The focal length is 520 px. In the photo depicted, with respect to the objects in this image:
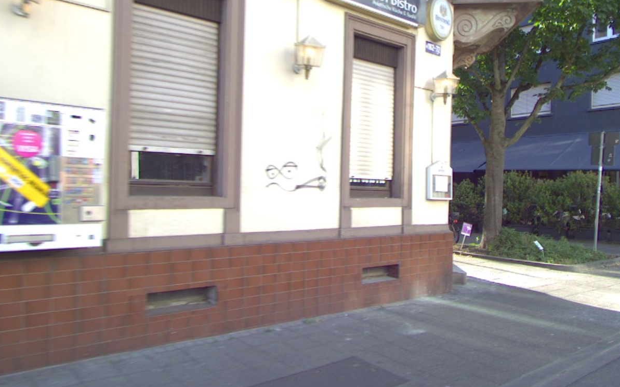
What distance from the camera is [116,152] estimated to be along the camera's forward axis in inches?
173

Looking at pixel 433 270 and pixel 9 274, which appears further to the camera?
pixel 433 270

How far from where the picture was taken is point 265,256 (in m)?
5.33

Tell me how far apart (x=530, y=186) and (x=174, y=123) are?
1797cm

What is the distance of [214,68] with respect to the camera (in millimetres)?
5194

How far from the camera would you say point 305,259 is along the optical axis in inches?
224

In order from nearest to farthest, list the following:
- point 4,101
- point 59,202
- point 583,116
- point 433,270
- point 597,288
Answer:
point 4,101
point 59,202
point 433,270
point 597,288
point 583,116

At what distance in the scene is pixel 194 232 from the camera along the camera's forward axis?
489 cm

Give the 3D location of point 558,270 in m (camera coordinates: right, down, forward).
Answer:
(4.71, 1.41, 9.84)

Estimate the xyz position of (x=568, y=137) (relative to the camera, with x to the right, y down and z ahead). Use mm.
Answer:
(10829, -2255, 21778)

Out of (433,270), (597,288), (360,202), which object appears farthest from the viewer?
(597,288)

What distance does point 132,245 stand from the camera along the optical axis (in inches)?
176

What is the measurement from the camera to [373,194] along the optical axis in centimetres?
678

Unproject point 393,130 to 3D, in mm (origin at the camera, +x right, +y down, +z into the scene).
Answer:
(1117, -825, 6965)

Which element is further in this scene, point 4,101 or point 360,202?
point 360,202

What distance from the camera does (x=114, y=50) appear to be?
437 cm

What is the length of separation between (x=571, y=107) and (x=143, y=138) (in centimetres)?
2214

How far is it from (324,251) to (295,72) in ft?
6.40

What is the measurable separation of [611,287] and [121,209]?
7.68m

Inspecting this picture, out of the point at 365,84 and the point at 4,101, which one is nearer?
the point at 4,101

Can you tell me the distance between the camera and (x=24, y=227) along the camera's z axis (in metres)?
3.62

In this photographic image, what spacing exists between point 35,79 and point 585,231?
18.6 metres

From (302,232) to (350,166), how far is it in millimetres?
1096
